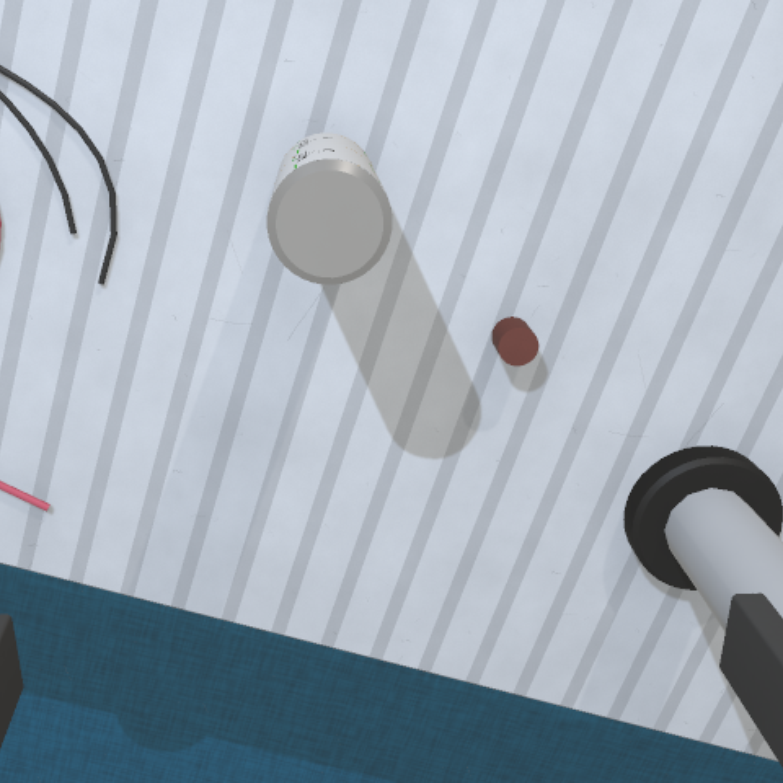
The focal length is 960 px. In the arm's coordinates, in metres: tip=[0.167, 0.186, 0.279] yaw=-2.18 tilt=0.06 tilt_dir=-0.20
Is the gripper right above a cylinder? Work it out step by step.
Cylinder: pixel (514, 341)
Spot straight below the gripper: (334, 254)
Error right in the image ≈ 0.102 m
Error up in the image ≈ -0.074 m
Image right, in the arm's axes = (cos(yaw), sin(yaw)) = (cos(-2.18), sin(-2.18)) = (-0.572, -0.820)
Image up, in the arm's axes = (-sin(yaw), cos(yaw)) = (0.820, -0.572)
Move = error right * image right + error up * image up = 0.102 * (-0.572, -0.820) + (-0.074) * (0.820, -0.572) = (-0.119, -0.041) m
Goal = tip + move = (0.167, 0.186) + (-0.119, -0.041) = (0.048, 0.145) m
Distance to move = sqrt((-0.119)^2 + (-0.041)^2) = 0.126 m
Lined up (within 0.02 m)? 0.126 >= 0.02, so no
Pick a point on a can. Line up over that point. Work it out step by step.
Can: pixel (328, 211)
Spot straight below the gripper: (334, 254)
Error right in the image ≈ -0.002 m
Error up in the image ≈ 0.018 m
Image right, in the arm's axes = (cos(yaw), sin(yaw)) = (cos(-2.18), sin(-2.18)) = (-0.572, -0.820)
Image up, in the arm's axes = (-sin(yaw), cos(yaw)) = (0.820, -0.572)
Move = error right * image right + error up * image up = -0.002 * (-0.572, -0.820) + 0.018 * (0.820, -0.572) = (0.016, -0.009) m
Goal = tip + move = (0.167, 0.186) + (0.016, -0.009) = (0.183, 0.177) m
Distance to move = sqrt(0.016^2 + (-0.009)^2) = 0.018 m
Lined up before the move (within 0.02 m)? 0.018 < 0.02, so yes
